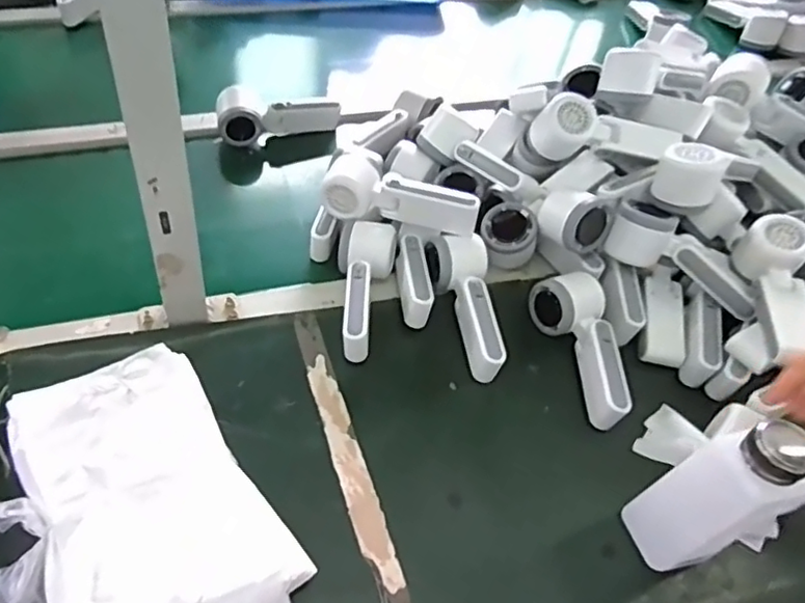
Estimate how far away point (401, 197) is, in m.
0.642
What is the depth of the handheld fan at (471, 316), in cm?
63.9
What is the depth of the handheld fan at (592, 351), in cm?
61.7
